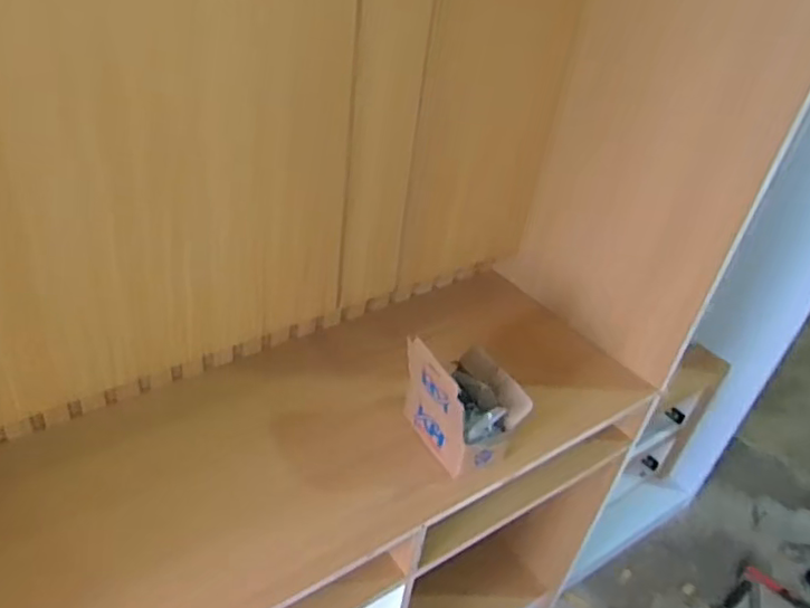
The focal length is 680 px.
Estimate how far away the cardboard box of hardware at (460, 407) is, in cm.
108.2
